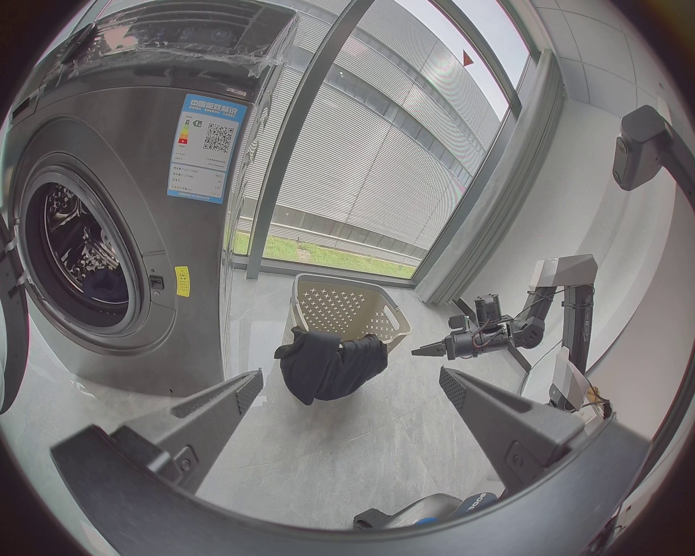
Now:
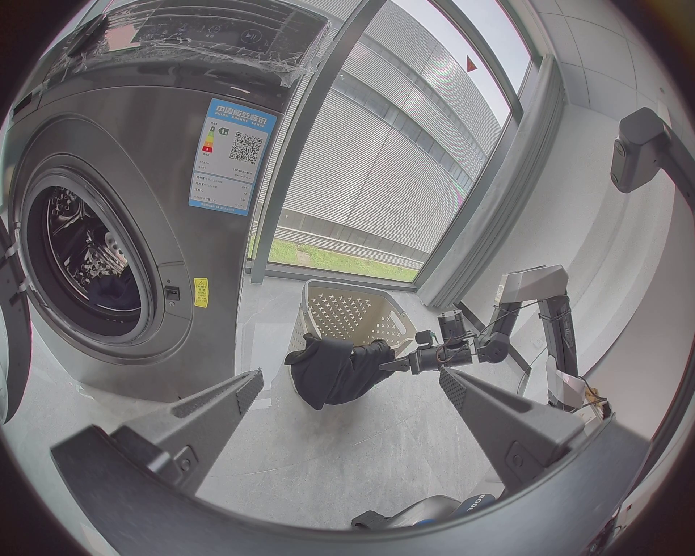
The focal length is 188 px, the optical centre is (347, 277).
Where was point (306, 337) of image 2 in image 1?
[294, 330]
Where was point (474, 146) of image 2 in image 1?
[475, 143]
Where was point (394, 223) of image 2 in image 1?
[390, 219]
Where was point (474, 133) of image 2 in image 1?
[471, 128]
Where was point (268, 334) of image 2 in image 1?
[262, 329]
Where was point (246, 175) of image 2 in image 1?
[219, 164]
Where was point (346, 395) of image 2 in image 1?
[337, 390]
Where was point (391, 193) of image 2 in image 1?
[387, 188]
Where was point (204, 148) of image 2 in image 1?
[180, 140]
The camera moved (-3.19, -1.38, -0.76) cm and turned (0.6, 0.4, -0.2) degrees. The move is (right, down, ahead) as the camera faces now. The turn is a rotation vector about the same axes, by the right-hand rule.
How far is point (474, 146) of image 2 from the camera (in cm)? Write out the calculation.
In image 1: (475, 143)
Lens distortion: too large to triangulate
Estimated depth ≈ 109.6 cm
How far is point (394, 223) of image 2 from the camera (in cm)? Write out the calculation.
In image 1: (390, 219)
Lens distortion: small
With the camera's turn undone = (390, 219) rotated by (-0.6, -0.4, 0.2) degrees = (389, 221)
Parallax in x = 389 - 394 = -5 px, too small to triangulate
Estimated depth ≈ 127.5 cm
